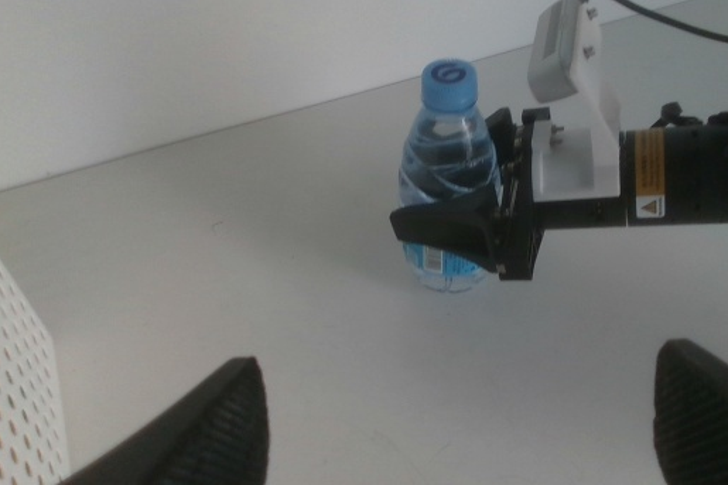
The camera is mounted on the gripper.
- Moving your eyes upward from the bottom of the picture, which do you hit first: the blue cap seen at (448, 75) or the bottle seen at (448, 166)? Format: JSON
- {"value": "the bottle"}
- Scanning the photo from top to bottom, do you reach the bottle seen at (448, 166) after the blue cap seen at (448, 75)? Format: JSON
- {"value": "yes"}
